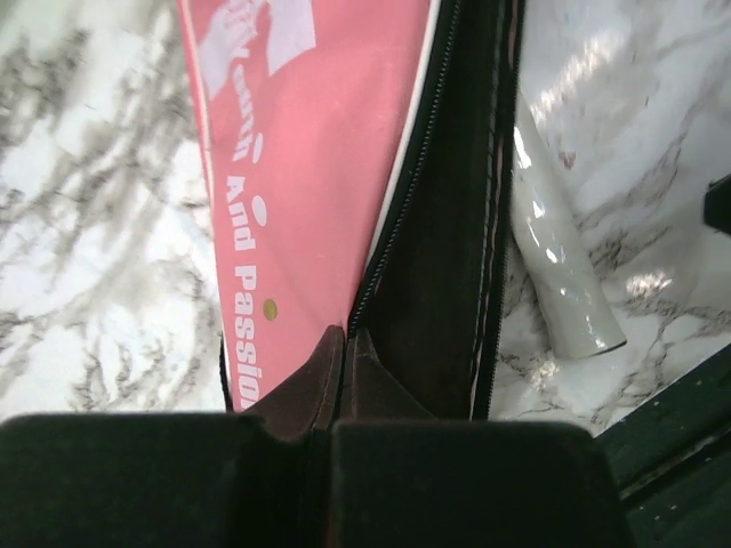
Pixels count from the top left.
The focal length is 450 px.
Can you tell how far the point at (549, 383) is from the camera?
Roughly 219 millimeters.
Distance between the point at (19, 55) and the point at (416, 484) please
Roughly 401 millimeters.
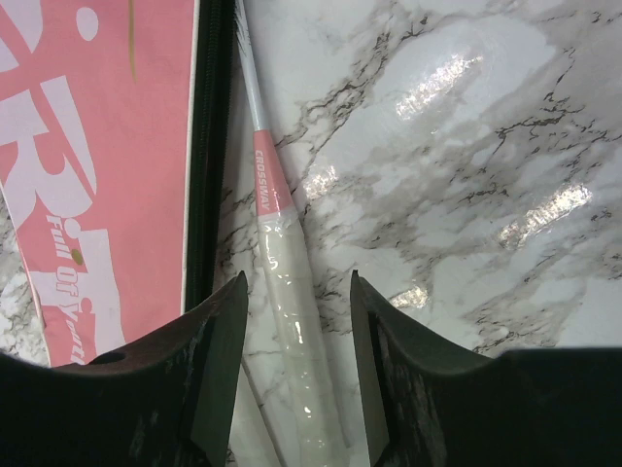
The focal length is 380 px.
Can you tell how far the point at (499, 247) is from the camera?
Roughly 195 millimeters.
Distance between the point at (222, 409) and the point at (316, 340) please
Roughly 117 millimeters.
